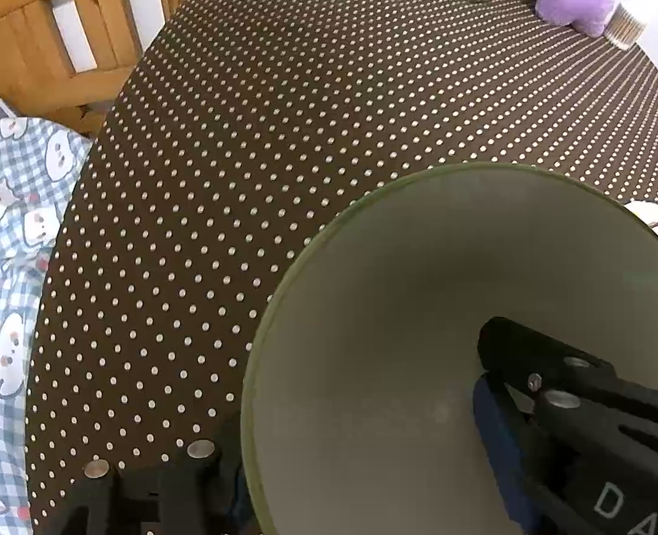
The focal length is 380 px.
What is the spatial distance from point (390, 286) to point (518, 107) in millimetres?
261

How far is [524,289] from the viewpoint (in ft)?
0.365

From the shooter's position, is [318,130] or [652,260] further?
[318,130]

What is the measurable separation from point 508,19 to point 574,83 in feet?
0.407

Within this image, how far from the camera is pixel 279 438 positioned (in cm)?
7.4

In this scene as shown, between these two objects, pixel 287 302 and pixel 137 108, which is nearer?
pixel 287 302

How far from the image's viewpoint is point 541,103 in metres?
0.277

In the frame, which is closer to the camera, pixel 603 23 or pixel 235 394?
pixel 235 394

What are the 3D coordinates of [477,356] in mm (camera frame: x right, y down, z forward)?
(49, 30, 116)

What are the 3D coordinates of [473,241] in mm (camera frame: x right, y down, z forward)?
(43, -8, 106)

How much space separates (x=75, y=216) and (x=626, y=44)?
0.705 meters

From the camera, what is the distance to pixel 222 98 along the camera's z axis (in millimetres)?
253

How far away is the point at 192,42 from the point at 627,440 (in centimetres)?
38.2

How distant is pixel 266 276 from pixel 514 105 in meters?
0.246

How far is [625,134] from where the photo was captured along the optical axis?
10.92 inches

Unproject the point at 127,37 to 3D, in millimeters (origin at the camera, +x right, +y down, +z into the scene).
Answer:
(-354, -379, 481)

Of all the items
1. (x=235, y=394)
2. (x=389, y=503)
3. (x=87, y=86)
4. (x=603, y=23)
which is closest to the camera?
(x=389, y=503)

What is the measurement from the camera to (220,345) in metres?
0.182

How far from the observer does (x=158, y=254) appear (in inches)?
7.84

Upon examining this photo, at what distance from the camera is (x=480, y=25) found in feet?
1.085

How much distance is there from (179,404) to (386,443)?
113 mm

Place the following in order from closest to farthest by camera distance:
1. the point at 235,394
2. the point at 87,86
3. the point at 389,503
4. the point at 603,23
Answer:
the point at 389,503 → the point at 235,394 → the point at 603,23 → the point at 87,86

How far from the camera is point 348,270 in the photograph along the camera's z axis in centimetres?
9.3
